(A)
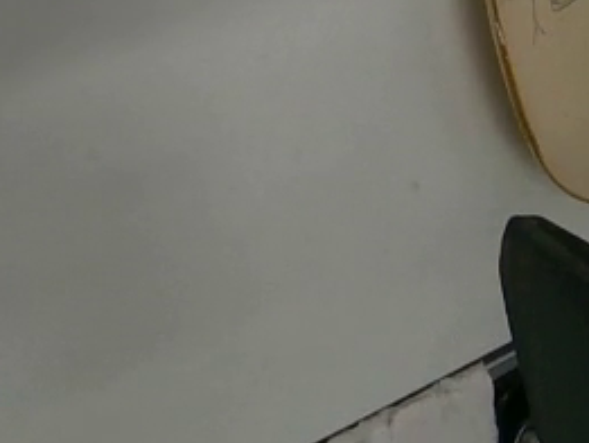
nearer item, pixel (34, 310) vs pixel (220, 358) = Pixel (34, 310).
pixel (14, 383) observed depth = 29 centimetres.
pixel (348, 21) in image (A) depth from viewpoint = 32 centimetres.
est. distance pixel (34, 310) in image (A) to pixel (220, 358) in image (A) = 8 centimetres.
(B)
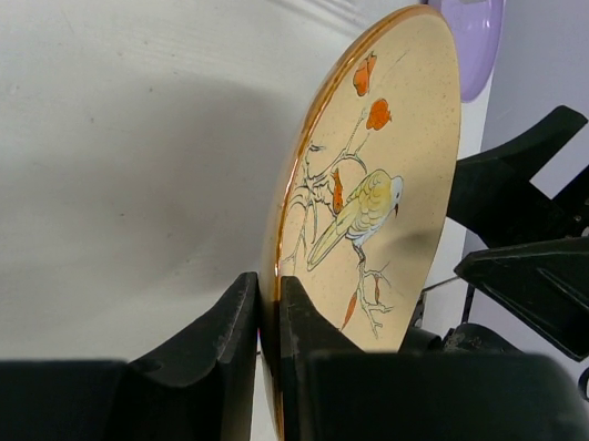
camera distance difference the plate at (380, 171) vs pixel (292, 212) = 6 centimetres.
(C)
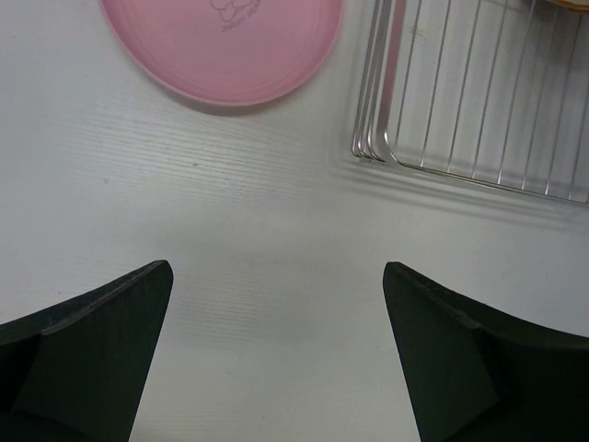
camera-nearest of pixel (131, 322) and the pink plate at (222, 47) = Pixel (131, 322).
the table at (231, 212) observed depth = 32 centimetres.
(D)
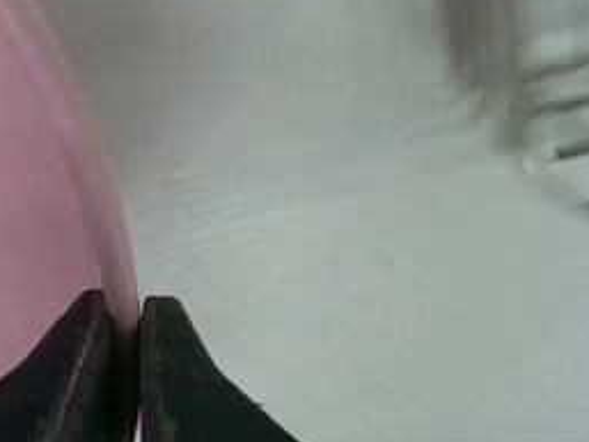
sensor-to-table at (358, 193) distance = 33 centimetres.
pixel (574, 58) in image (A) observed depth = 39 centimetres.
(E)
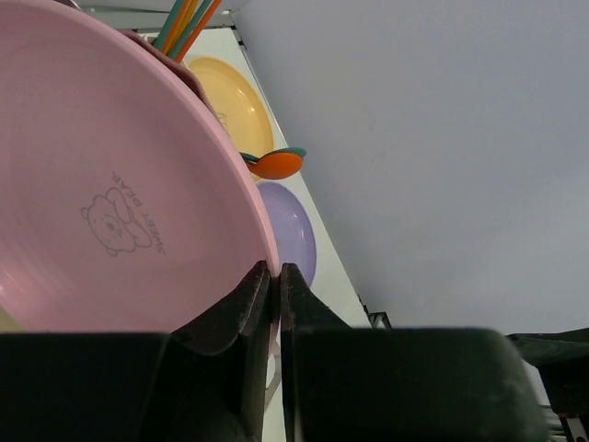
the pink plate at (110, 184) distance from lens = 16 centimetres.
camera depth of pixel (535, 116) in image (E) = 57 centimetres.
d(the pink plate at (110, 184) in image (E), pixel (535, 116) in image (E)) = 64 centimetres.
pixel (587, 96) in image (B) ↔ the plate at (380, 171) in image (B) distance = 62 centimetres.
